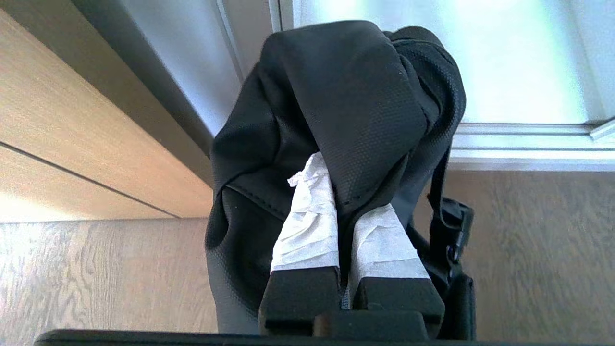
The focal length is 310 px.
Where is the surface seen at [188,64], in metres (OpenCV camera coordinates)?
(-0.151, -0.141, 0.389)

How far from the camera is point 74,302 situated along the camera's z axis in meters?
0.716

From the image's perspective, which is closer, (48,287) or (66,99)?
(66,99)

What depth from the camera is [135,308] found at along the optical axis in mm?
713

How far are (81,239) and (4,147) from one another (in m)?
0.511

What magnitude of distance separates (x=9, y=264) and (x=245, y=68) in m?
0.799

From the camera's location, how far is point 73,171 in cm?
41.6

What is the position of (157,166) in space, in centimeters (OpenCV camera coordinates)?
(-19.7, -1.2, 40.6)

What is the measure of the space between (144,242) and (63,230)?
8.16 inches

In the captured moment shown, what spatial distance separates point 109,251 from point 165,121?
22.39 inches

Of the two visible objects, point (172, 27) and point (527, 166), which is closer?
point (172, 27)

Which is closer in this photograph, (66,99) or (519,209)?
(66,99)

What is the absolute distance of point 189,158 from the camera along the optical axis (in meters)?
0.414

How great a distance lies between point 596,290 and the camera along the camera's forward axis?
73.2cm

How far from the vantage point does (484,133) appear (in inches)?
30.56

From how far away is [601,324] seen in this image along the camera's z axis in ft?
2.328

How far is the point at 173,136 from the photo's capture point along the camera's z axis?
14.42 inches
